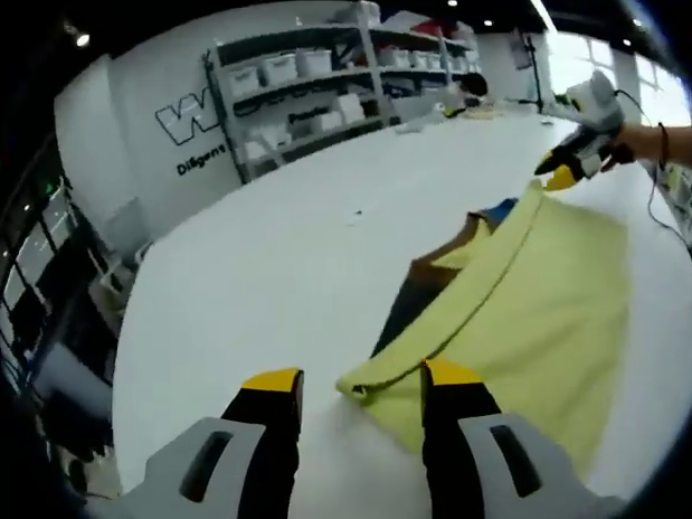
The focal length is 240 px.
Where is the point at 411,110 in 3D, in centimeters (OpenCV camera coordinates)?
(36.2, -83.8, 110.6)

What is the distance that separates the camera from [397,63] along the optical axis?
2.039 m

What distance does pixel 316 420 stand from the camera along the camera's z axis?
0.454ft

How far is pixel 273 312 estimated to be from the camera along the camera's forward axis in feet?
0.771

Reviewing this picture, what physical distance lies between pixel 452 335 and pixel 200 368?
23.9 cm

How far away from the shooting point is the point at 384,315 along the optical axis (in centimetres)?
19.7

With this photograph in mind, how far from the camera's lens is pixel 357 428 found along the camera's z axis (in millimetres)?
127

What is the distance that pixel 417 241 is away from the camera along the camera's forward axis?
265 mm

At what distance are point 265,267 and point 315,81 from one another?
256.3 centimetres

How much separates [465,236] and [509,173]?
251 millimetres

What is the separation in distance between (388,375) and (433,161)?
0.474 metres

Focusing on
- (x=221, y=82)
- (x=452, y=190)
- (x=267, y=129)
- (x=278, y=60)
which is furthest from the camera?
(x=267, y=129)

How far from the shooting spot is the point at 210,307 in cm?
26.9

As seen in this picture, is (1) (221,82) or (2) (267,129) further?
(2) (267,129)

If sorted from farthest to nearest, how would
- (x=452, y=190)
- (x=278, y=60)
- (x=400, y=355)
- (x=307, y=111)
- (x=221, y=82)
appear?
(x=307, y=111), (x=278, y=60), (x=221, y=82), (x=452, y=190), (x=400, y=355)

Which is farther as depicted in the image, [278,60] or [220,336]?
[278,60]

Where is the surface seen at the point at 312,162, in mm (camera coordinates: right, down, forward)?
(-113, -320, 739)

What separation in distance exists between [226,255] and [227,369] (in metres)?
0.231

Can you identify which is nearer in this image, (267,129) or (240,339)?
(240,339)

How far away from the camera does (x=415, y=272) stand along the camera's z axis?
0.220m

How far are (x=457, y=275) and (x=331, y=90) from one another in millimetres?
2968

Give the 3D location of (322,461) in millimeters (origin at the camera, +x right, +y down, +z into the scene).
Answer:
(-17, 131, 112)

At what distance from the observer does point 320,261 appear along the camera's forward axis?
0.931 feet
